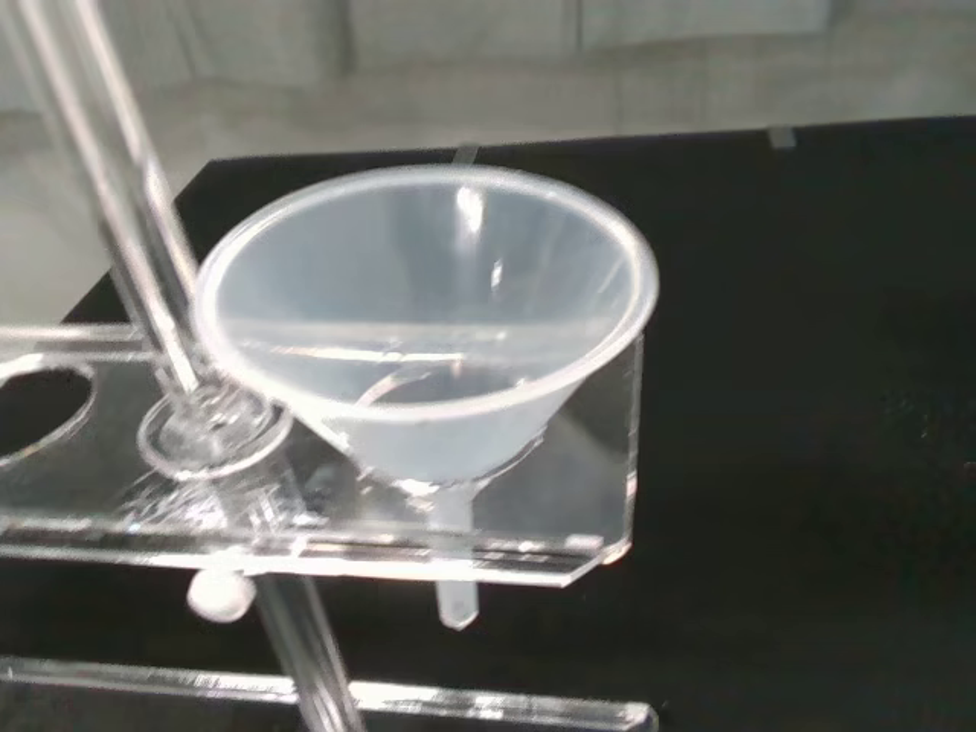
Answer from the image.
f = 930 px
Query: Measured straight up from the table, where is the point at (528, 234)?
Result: 0.21 metres
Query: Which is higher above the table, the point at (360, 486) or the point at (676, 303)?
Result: the point at (360, 486)
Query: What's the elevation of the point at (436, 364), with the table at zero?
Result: 0.18 metres
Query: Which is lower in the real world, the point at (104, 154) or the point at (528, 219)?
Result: the point at (528, 219)
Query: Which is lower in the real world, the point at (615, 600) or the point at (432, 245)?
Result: the point at (615, 600)
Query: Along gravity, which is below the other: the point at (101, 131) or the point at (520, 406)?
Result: the point at (520, 406)
